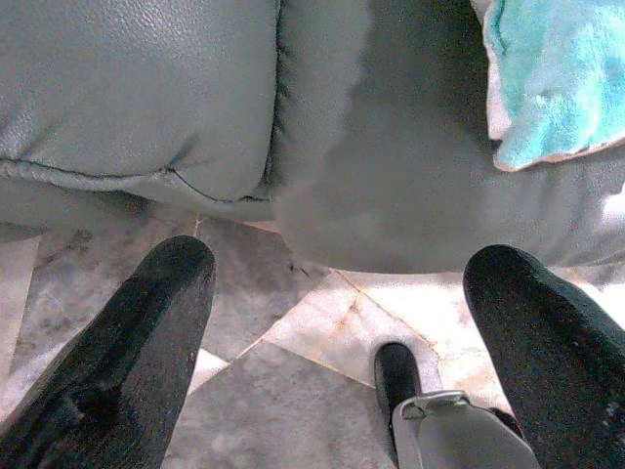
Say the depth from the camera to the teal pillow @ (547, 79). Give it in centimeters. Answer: 14.5 centimeters
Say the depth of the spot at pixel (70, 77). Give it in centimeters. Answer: 15.5 centimeters
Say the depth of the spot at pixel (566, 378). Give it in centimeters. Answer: 6.5 centimeters
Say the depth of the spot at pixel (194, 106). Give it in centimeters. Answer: 17.9 centimeters
